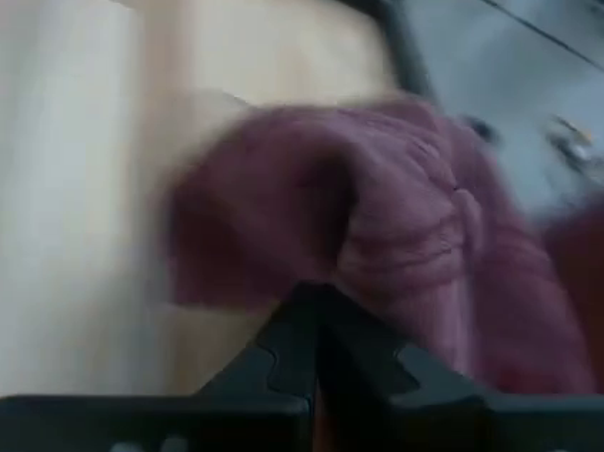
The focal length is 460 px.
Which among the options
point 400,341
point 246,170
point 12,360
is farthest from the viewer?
point 12,360

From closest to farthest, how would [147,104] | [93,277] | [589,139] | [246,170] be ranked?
[246,170] < [93,277] < [147,104] < [589,139]

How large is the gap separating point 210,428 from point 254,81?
11.56 inches

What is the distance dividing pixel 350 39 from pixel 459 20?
111.02 inches

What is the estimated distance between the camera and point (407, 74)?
1.333 ft

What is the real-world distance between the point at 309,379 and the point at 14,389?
5.88 inches

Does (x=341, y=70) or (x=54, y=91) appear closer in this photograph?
(x=54, y=91)

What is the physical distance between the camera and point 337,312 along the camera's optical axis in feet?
0.287

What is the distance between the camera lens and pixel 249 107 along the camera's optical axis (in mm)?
293

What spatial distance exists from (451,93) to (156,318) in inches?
96.46

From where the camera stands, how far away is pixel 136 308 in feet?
0.653

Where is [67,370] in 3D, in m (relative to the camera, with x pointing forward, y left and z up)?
(0.174, 0.091, -0.056)

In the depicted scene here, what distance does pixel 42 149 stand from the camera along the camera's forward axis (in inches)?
8.05

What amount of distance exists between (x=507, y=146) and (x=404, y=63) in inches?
90.05

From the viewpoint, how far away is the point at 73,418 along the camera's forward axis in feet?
0.112

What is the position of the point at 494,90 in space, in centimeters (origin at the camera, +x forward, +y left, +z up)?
(267.5, -108.4, 76.8)

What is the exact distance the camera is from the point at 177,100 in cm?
26.2

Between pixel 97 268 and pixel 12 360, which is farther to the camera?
pixel 97 268

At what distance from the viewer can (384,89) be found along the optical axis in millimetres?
390

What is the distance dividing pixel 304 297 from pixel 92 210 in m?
0.148

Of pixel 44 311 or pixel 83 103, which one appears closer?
pixel 44 311

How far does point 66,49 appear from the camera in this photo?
0.234m

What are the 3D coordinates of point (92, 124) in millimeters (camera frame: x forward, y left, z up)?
(224, 105, 51)
